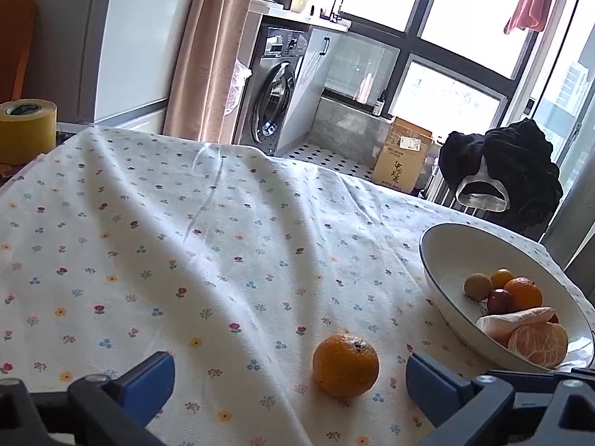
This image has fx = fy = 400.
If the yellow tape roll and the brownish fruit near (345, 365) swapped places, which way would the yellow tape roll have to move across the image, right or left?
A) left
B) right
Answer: B) right
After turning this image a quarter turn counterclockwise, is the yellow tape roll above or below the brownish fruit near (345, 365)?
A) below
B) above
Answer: A) below
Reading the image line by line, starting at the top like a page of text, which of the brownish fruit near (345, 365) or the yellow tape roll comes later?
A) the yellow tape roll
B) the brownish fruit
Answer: B) the brownish fruit
